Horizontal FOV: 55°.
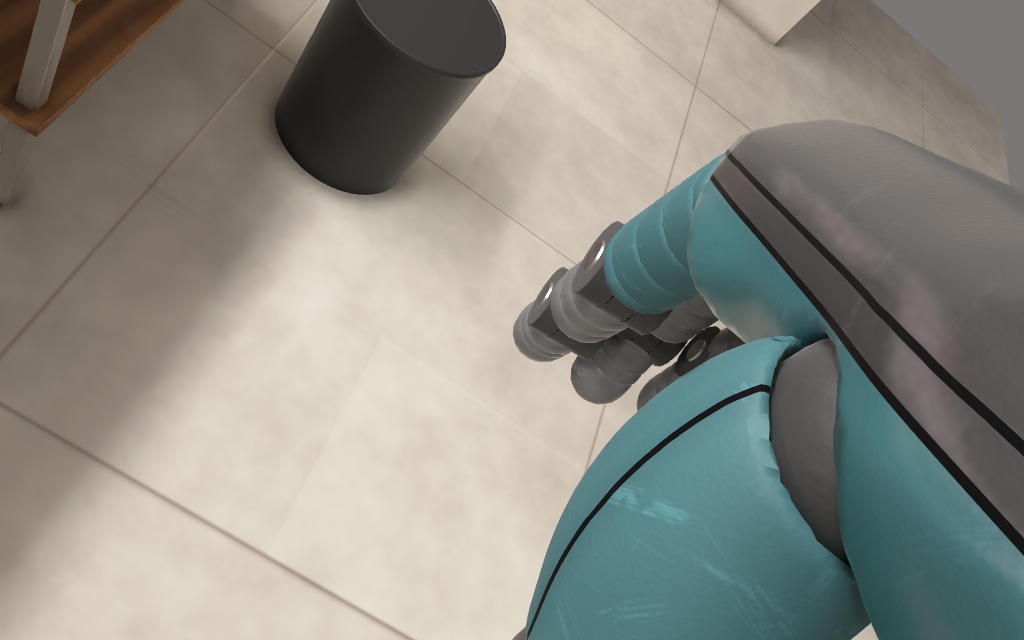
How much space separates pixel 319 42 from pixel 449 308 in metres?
0.462

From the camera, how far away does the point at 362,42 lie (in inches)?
54.56

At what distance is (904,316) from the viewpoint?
0.079 metres

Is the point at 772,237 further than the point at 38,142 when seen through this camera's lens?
No

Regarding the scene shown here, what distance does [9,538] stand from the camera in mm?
1088

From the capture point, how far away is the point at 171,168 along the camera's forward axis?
1449mm

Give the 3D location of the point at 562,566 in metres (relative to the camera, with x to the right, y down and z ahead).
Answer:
(0.005, 0.026, 0.102)

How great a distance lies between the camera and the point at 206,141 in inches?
59.40

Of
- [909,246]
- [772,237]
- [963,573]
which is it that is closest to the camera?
[963,573]

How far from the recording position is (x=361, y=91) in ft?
4.716

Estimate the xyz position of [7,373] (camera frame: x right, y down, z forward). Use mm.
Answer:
(-606, 64, 1175)

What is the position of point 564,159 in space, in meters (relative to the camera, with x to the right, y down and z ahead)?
(0.106, -0.324, 1.976)

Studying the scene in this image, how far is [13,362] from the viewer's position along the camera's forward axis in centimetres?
118.5

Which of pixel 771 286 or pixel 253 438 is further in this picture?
pixel 253 438

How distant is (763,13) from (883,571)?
2846mm

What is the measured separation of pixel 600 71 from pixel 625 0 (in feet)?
1.087

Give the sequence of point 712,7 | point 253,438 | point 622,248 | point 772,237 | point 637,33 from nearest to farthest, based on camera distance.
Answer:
1. point 772,237
2. point 622,248
3. point 253,438
4. point 637,33
5. point 712,7

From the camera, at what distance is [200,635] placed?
1.146 m

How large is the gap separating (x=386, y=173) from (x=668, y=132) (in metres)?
0.876

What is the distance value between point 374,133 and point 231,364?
1.367 ft

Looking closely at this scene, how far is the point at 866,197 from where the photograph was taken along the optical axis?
9.8 centimetres

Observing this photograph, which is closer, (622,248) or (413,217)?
(622,248)

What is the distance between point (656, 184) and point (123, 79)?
109.9 cm
